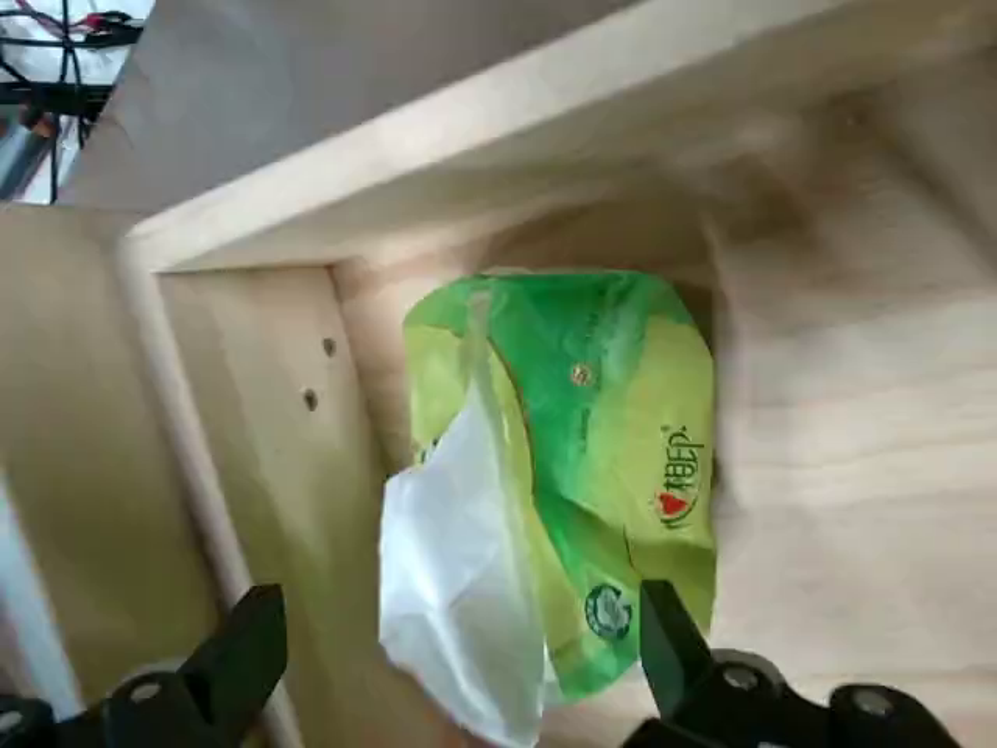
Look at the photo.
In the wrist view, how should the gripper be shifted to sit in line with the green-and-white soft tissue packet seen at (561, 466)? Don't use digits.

Three centimetres right; three centimetres up

